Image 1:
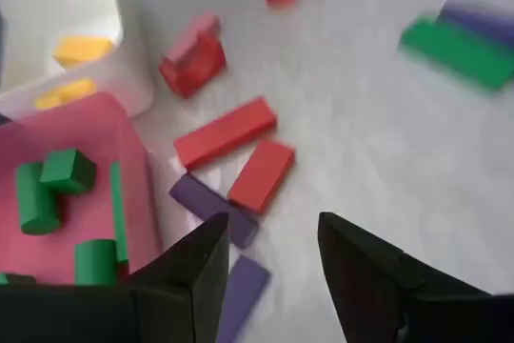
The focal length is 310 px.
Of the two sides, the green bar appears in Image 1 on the right.
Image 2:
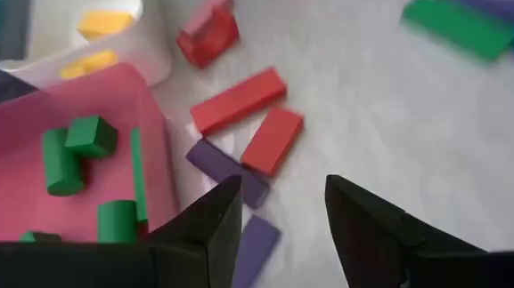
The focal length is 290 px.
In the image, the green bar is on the right.
